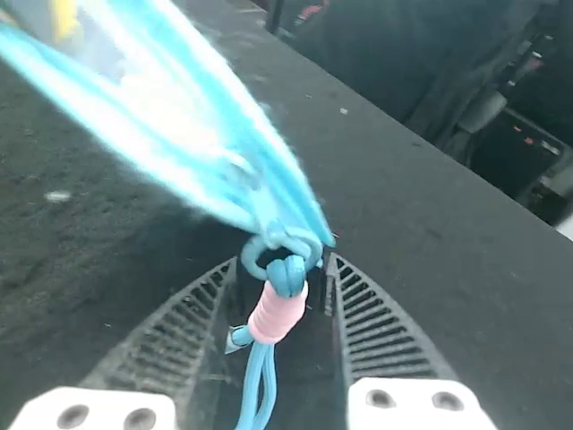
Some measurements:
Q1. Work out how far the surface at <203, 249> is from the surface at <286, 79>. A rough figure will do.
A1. 249 millimetres

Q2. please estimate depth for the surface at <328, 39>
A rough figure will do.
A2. 652 millimetres

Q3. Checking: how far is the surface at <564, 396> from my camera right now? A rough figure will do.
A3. 254 millimetres

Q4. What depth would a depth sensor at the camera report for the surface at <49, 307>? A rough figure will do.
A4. 206 millimetres

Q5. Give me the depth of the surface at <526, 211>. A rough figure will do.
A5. 383 millimetres

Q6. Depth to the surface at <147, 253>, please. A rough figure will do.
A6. 243 millimetres

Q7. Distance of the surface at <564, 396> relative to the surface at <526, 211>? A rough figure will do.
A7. 182 millimetres

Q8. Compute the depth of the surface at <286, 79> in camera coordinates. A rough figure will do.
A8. 434 millimetres

